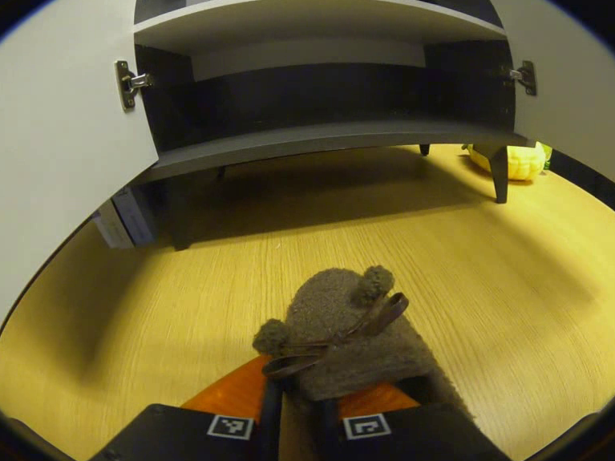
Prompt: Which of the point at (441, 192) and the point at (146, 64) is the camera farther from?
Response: The point at (441, 192) sits farther back.

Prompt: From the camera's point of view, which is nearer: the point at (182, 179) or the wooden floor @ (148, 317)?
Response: The wooden floor @ (148, 317) is closer to the camera.

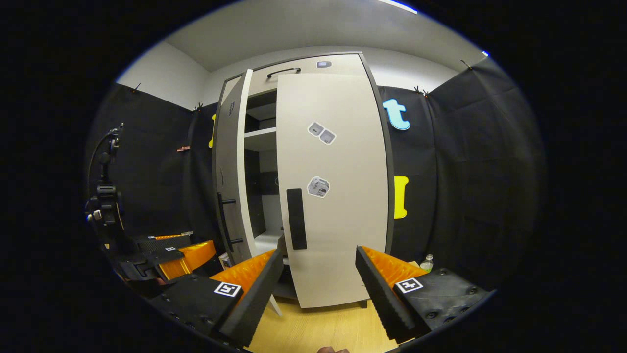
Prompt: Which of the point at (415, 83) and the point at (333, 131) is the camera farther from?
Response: The point at (415, 83) sits farther back.

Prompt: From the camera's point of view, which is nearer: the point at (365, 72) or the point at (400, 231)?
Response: The point at (365, 72) is closer to the camera.

